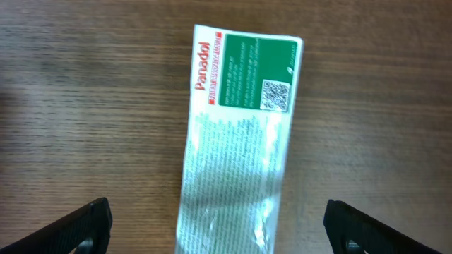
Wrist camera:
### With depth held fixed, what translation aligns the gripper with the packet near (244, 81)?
right by 0.4 in, then up by 1.8 in

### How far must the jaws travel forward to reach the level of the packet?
1.4 in

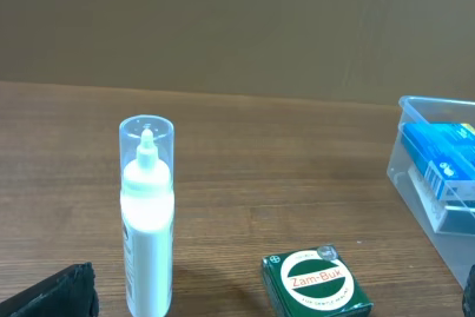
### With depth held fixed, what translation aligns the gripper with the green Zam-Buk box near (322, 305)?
right by 1.1 in, then down by 5.7 in

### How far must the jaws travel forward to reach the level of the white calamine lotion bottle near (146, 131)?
4.6 in

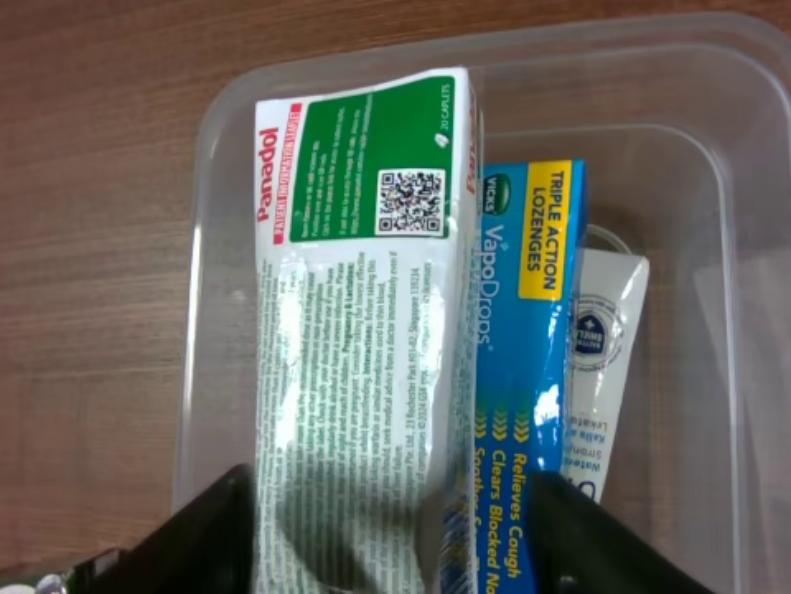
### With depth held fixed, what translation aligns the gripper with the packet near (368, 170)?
left by 0.3 in, then up by 1.9 in

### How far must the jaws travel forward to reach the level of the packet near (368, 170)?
1.4 in

